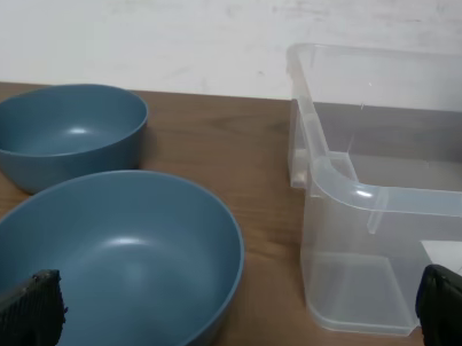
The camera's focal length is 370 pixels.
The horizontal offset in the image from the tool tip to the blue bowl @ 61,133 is 21.4 centimeters left.
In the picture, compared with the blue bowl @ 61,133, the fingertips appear lower.
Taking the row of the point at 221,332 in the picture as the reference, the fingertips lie above it.
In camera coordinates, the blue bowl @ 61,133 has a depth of 46.2 centimeters.
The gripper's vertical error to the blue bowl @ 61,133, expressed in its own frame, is 10.7 centimeters down.
